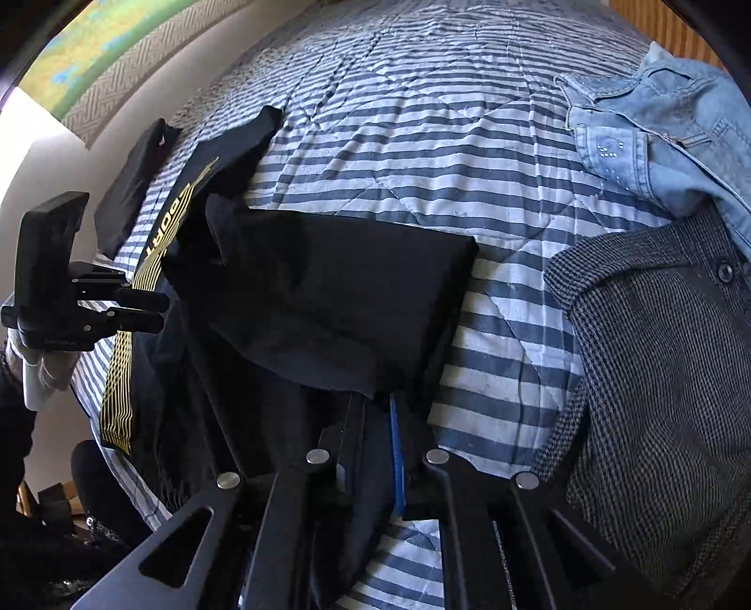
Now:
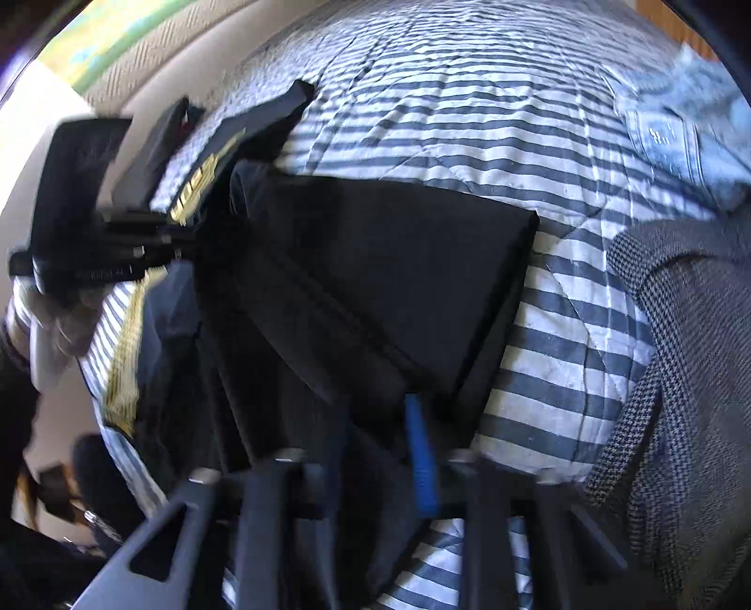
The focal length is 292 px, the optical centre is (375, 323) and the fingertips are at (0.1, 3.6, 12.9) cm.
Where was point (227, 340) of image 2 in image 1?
[212, 364]
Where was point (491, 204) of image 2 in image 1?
[435, 235]
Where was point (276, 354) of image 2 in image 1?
[257, 376]
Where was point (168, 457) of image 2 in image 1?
[165, 470]
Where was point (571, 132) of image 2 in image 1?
[519, 152]
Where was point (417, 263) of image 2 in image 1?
[369, 294]
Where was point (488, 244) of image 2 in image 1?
[429, 275]
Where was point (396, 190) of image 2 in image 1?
[350, 225]
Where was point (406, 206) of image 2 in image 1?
[359, 241]
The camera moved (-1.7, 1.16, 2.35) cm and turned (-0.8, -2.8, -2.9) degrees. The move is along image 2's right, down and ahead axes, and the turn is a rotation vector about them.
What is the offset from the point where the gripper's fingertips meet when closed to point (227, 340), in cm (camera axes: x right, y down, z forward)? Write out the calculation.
In image 1: (212, 364)
Lens distortion: too large to triangulate
Depth by eye ≈ 16.8 cm
Right of the camera ≈ -9.4 cm
Down from the camera ≈ 1.1 cm
Offset = (right, down, depth) − fingertips = (-9.4, 1.1, 16.8) − (0.1, 3.6, 12.9) = (-9.5, -2.5, 3.9) cm
Would the fingertips close on that exact spot? no
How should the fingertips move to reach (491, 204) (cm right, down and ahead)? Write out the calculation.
In image 1: (435, 235)
Lens distortion: too large to triangulate
Depth by eye ≈ 13.5 cm
Right of the camera ≈ 6.1 cm
Down from the camera ≈ -6.3 cm
Offset = (right, down, depth) − fingertips = (6.1, -6.3, 13.5) − (0.1, 3.6, 12.9) = (6.0, -9.9, 0.6) cm
Would the fingertips close on that exact spot? no
